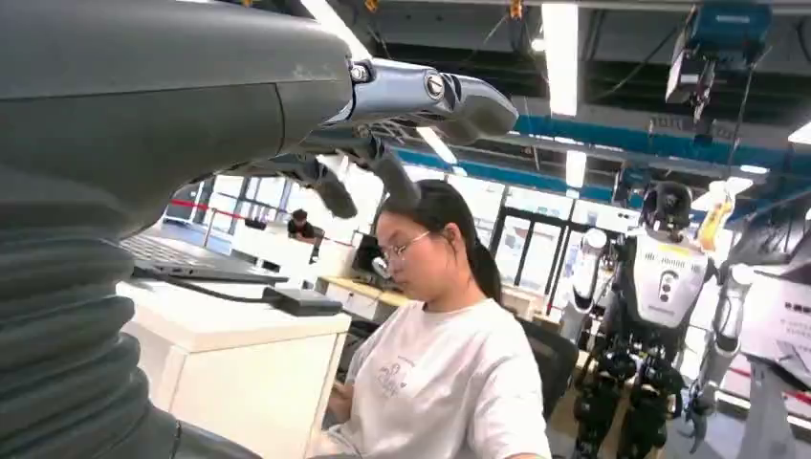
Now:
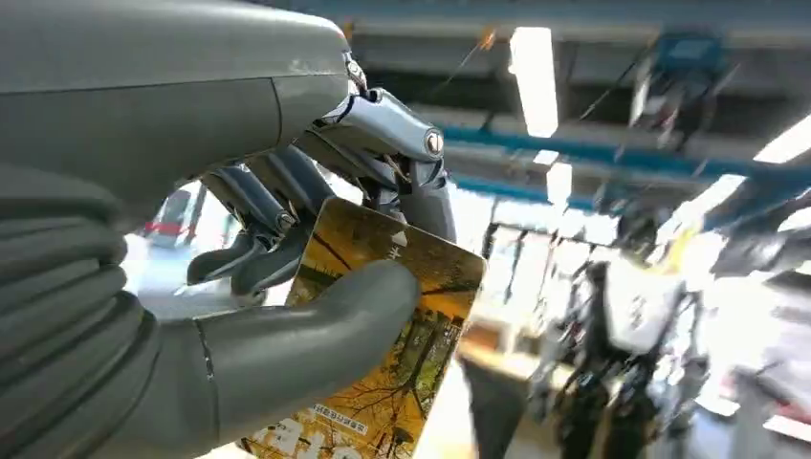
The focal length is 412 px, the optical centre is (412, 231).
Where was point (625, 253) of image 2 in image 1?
[651, 231]
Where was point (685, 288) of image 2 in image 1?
[713, 266]
